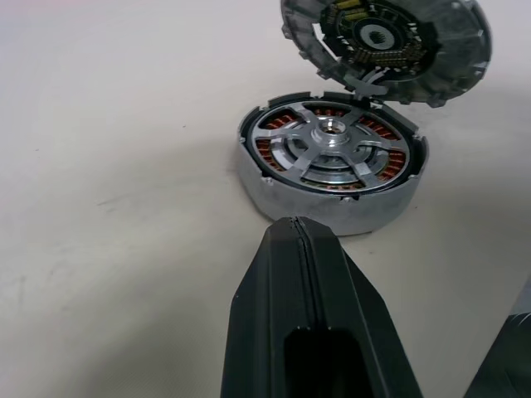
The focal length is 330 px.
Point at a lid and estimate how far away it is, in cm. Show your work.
Pixel: (406, 51)
Edges: (300, 53), (490, 53)
Size in the image = 490 - 300 = 190 px
Actual size: about 7.4 cm
Distance from the camera = focal length * actual size / size in the image = 330 * 7.4 / 190 = 12.9 cm
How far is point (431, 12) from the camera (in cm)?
10.7
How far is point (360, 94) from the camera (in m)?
0.157
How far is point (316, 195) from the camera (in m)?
0.128
